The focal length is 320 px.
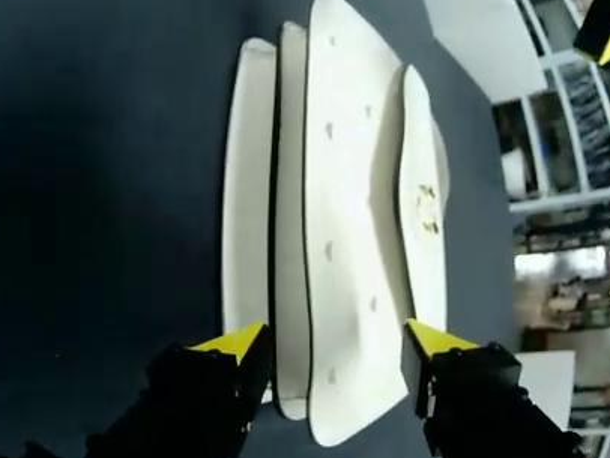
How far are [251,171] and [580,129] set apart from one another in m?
2.708

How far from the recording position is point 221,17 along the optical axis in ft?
0.508

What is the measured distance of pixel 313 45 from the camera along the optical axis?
0.118 metres

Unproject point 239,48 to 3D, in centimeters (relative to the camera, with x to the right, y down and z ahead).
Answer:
(-4.1, -10.4, 16.3)

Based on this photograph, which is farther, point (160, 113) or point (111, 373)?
point (160, 113)

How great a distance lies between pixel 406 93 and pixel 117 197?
0.159 m

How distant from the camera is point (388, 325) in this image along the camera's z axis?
13.9cm

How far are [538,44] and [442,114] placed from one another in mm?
2966

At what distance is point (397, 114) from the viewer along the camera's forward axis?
162 millimetres

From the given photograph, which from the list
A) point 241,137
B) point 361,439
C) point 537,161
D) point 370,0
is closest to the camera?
point 241,137

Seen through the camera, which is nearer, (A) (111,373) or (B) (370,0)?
(A) (111,373)

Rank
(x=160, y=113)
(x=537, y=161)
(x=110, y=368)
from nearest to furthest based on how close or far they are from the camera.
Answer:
(x=110, y=368), (x=160, y=113), (x=537, y=161)

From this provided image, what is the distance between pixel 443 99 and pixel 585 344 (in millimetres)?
4447

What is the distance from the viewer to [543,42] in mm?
1919

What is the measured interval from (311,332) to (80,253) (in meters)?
0.095

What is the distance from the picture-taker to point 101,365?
10.3 cm

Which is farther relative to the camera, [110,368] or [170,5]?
[170,5]

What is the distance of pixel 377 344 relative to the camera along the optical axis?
0.132 metres

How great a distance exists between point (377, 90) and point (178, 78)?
102mm

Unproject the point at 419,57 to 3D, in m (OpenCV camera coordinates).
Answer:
(0.141, -0.214, 0.340)

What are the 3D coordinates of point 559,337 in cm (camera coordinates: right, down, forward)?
(332.2, 154.0, 307.6)

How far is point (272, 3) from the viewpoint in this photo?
0.182 metres

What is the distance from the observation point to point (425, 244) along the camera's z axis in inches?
6.39
